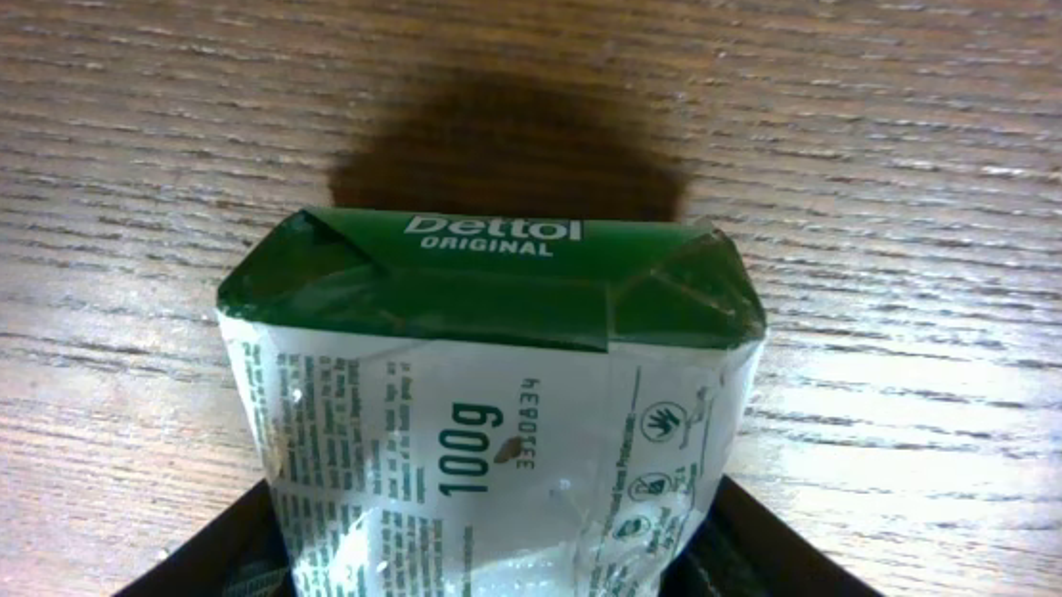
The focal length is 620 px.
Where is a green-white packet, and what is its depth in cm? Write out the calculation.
Location: (494, 366)
Edge pixels: (243, 402), (743, 402)
Size in the image = 743 − 243 = 500 px
Real size ≈ 5.0 cm
Distance from the camera = focal length × real size / size in the image = 620 × 5.0 / 500 = 6.2 cm
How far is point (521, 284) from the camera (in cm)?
6.0
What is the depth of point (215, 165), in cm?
8.3
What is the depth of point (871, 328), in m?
0.087
